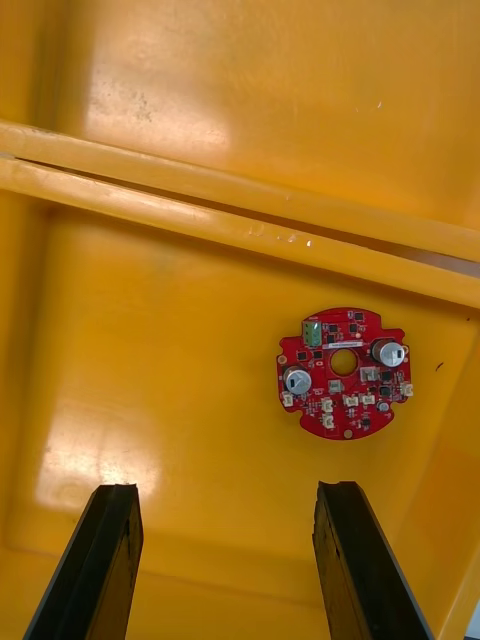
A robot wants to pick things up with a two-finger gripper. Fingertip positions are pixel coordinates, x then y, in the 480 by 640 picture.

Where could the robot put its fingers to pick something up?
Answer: [[287, 430], [311, 310]]

